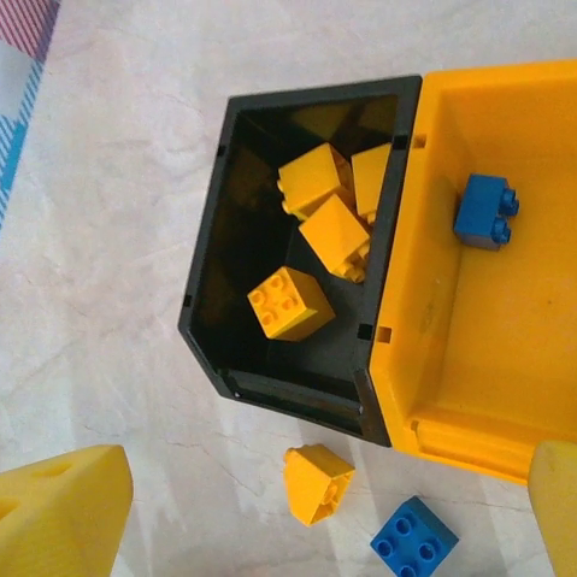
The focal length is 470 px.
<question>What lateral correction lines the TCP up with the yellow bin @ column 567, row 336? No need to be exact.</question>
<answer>Right 123 mm</answer>
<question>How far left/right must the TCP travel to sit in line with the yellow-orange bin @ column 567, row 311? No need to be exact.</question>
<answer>Right 124 mm</answer>
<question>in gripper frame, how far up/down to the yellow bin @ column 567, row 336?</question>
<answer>Down 54 mm</answer>
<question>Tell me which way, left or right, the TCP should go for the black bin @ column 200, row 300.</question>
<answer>Left</answer>
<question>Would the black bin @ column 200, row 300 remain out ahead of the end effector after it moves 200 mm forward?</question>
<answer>No</answer>
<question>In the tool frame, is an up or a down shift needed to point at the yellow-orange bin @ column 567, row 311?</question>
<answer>Down</answer>
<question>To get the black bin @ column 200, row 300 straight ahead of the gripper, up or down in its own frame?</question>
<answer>Down</answer>
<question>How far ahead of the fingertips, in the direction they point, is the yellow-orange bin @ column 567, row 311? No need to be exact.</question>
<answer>143 mm</answer>
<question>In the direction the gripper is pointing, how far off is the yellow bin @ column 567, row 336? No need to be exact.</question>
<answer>136 mm</answer>
